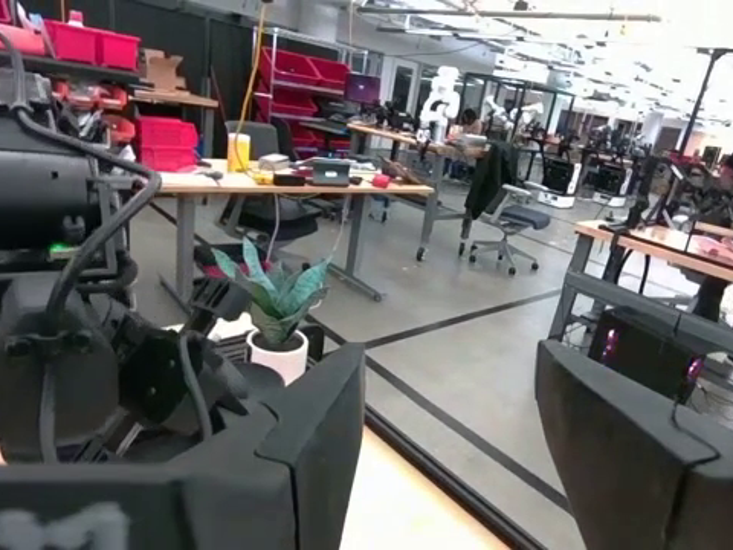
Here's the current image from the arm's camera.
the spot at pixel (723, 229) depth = 247.5 cm
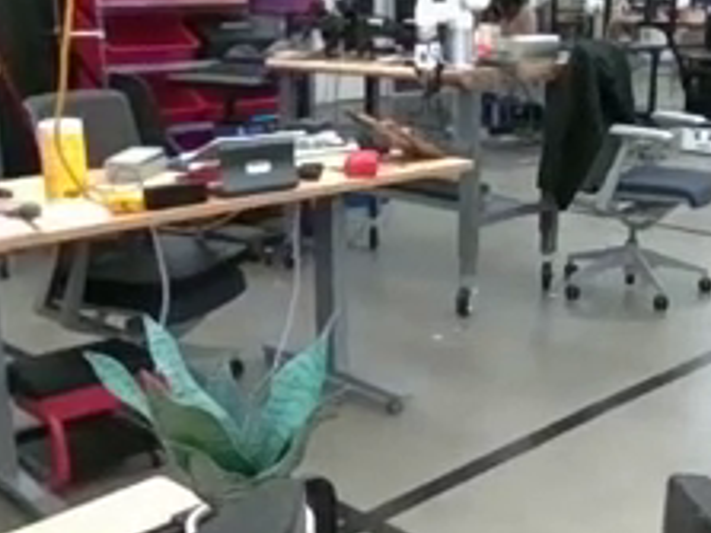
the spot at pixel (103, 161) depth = 293.9 cm
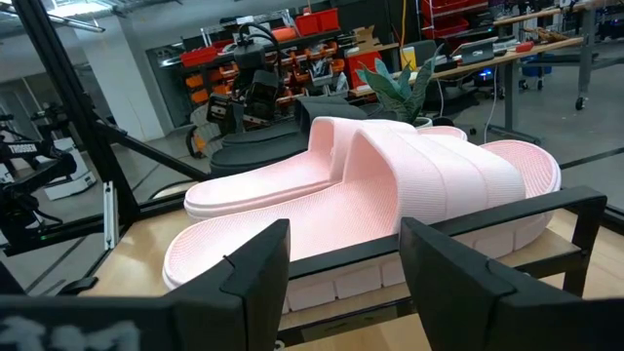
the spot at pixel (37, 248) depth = 69.8 cm
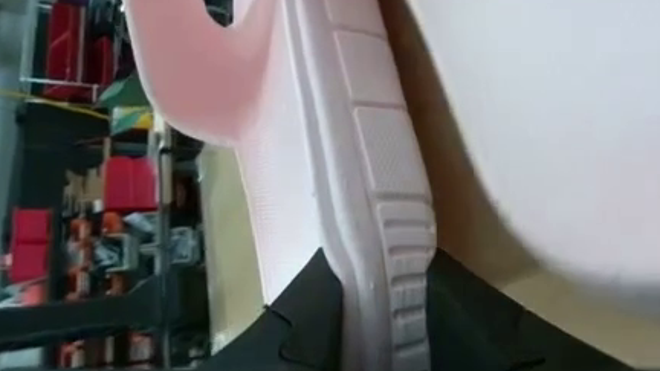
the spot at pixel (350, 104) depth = 10.3 cm
